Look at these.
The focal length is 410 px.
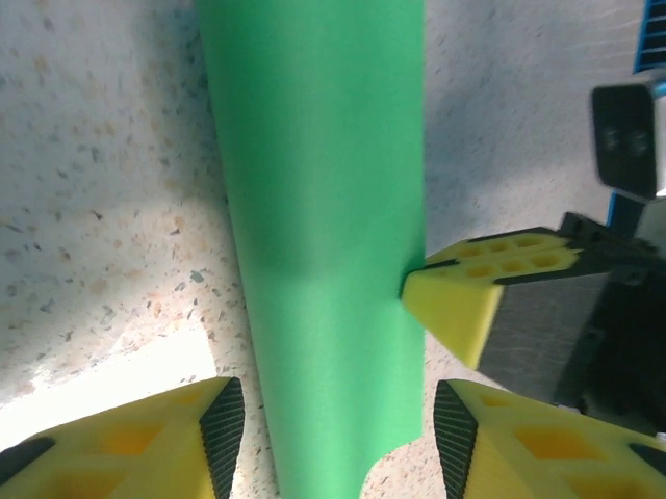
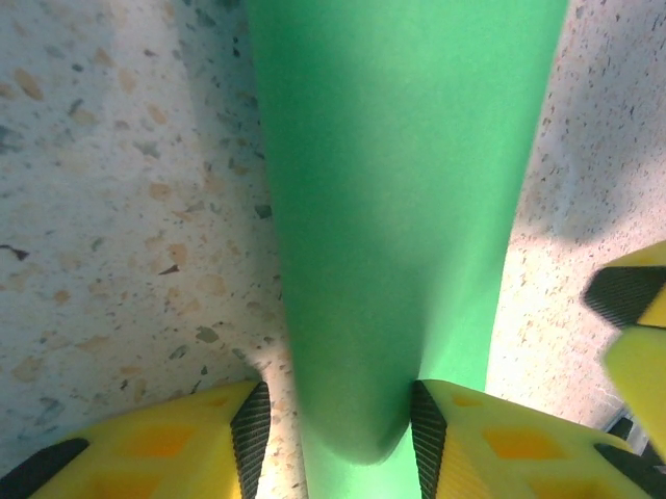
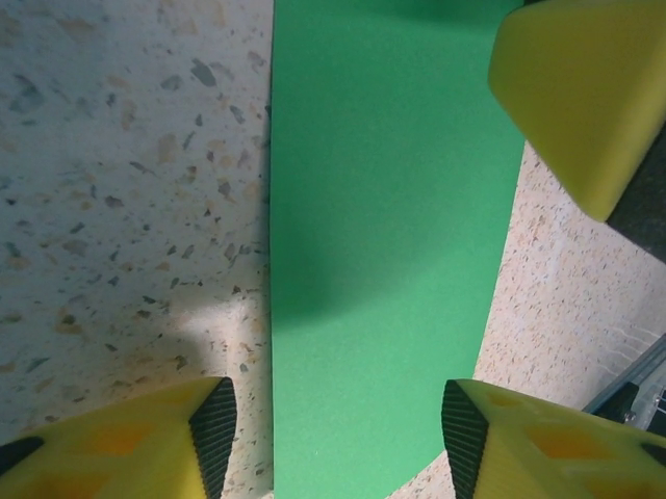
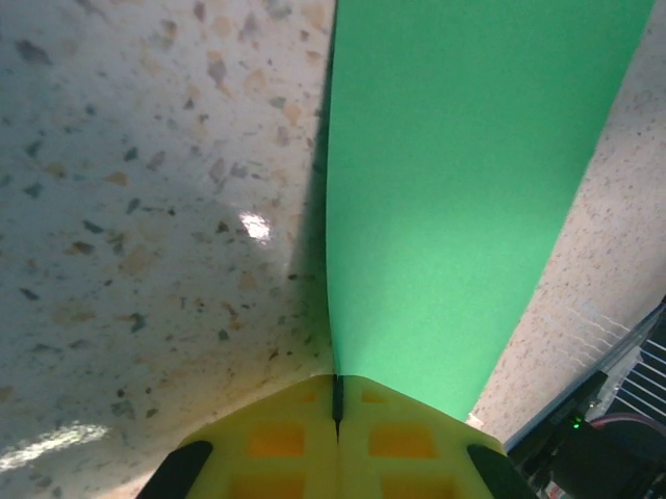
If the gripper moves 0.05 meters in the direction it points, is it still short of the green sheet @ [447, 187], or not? No
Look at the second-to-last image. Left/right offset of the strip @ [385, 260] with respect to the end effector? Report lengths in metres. 0.013 meters right
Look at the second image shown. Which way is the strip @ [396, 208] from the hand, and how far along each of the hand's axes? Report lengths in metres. 0.009 meters right, then 0.049 meters up, then 0.007 meters back
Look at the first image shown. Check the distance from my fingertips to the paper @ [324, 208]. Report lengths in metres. 0.056 meters
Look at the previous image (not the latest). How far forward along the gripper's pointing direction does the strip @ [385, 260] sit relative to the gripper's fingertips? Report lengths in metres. 0.038 meters
